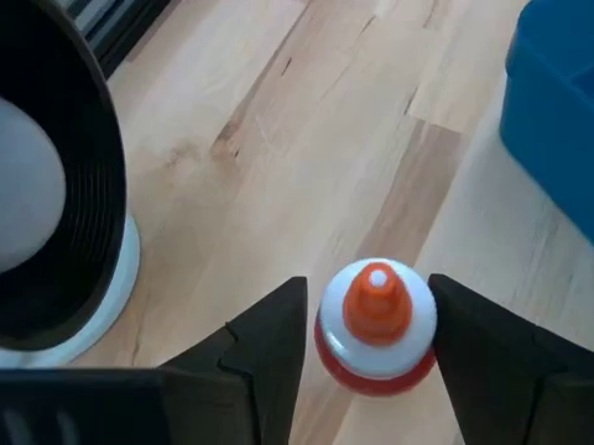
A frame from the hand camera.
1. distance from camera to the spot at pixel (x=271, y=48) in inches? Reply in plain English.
10.1 in.
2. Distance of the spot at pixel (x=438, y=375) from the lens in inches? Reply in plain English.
That's 6.6 in.
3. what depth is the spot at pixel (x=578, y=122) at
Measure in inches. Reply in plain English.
The camera is 5.3 in from the spot at pixel (x=578, y=122).
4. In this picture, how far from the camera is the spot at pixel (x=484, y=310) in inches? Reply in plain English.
Somewhere near 3.1 in.
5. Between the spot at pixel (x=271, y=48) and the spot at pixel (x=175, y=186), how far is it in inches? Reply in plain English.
Roughly 4.2 in.
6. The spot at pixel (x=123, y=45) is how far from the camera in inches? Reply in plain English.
10.8 in from the camera.
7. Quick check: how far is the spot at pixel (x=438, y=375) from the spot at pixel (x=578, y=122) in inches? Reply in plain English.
4.5 in
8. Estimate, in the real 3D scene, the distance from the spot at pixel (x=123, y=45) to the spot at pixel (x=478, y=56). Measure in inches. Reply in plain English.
Best guess: 8.9 in.
